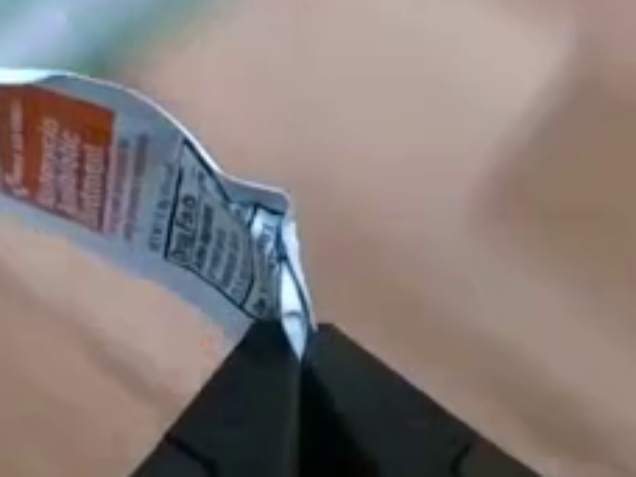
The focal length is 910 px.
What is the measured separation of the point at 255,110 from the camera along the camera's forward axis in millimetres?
160

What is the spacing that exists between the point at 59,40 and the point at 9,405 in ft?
0.233

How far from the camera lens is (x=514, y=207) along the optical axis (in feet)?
0.497

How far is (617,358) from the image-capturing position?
14.9 cm

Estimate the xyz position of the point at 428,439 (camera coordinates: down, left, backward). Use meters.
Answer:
(0.016, -0.009, -0.076)

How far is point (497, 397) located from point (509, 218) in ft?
0.096

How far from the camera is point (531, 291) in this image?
0.496 ft

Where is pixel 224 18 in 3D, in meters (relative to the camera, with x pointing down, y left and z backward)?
(-0.040, 0.017, -0.162)

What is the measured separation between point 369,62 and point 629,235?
0.166 feet

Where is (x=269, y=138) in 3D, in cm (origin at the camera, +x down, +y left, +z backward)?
(-1.8, 0.9, -16.0)

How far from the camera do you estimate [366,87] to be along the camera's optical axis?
15.6cm

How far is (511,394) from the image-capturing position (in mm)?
152

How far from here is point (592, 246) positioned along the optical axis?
14.9cm

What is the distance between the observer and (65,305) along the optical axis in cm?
16.8

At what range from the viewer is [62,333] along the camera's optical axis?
6.62 inches

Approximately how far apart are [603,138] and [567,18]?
0.020 metres

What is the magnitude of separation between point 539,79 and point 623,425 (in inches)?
2.22

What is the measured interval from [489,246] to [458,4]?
41mm
